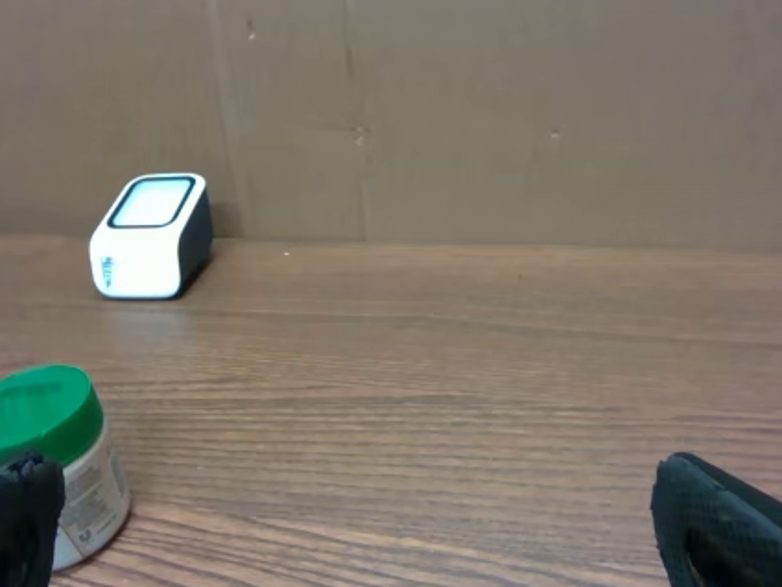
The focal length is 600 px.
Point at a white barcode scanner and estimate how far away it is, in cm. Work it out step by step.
Pixel: (150, 239)
Edges: (93, 236), (211, 236)
Apparent size = 211 − 93 = 118 px
Actual size ≈ 11.1 cm
Distance = focal length × actual size ÷ apparent size = 600 × 11.1 ÷ 118 = 56.4 cm
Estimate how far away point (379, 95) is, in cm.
59.0
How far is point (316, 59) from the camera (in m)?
0.590
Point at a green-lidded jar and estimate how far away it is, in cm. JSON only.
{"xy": [35, 412], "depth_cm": 28.5}
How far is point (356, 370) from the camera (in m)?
0.442
